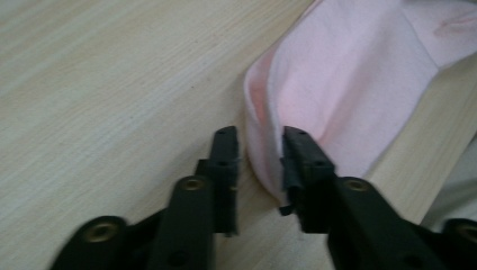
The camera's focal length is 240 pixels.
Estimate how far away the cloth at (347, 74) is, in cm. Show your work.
Actual span ≈ 7.1 cm
Edges: (295, 27), (402, 125)
Span in pixels = √((402 - 295)² + (125 - 27)²) = 145 px
Depth = focal length × actual span / span in pixels = 240 × 7.1 / 145 = 11.8 cm
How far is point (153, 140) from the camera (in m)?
0.118
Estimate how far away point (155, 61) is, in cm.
13.1
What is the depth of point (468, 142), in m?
0.146
